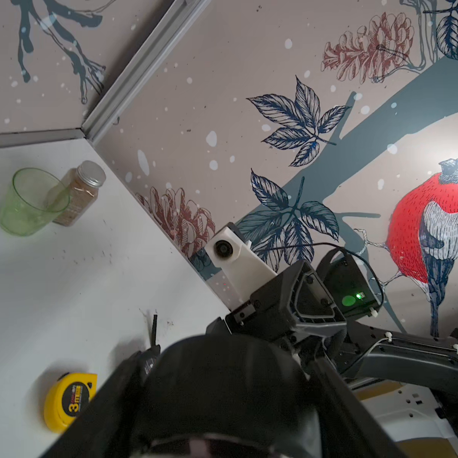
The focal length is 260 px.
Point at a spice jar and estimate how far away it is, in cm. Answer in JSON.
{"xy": [84, 178], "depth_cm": 41.0}
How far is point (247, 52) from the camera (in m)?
0.570
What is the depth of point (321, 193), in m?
0.645
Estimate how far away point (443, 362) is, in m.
0.307
